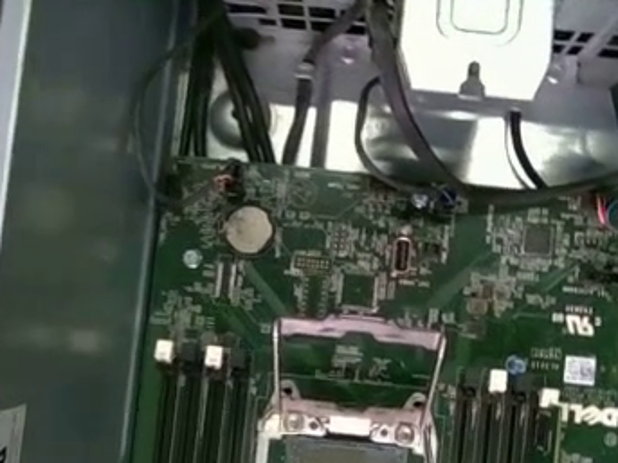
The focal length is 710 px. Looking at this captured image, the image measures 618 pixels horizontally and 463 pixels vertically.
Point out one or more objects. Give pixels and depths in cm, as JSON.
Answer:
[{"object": "cpu cover", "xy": [359, 328], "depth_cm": 25.0}]

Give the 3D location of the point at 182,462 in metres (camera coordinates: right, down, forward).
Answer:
(-0.053, 0.097, 0.294)

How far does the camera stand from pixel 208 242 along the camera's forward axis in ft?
1.020

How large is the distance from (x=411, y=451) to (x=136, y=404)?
118 mm

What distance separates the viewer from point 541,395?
28.4 cm

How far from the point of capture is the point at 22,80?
170 millimetres

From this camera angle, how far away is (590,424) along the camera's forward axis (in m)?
0.288

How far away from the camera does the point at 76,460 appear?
24.5 cm

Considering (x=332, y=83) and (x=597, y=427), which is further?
(x=332, y=83)

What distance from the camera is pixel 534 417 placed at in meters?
0.283

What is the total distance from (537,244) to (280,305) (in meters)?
0.113

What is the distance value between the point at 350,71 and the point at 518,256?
113mm

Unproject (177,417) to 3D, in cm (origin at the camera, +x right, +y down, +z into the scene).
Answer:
(-5.6, 7.9, 29.7)

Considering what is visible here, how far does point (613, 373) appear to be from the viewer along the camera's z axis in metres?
0.291

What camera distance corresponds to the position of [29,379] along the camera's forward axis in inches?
8.04

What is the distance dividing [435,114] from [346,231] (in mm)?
70

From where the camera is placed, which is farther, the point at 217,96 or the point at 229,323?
the point at 217,96
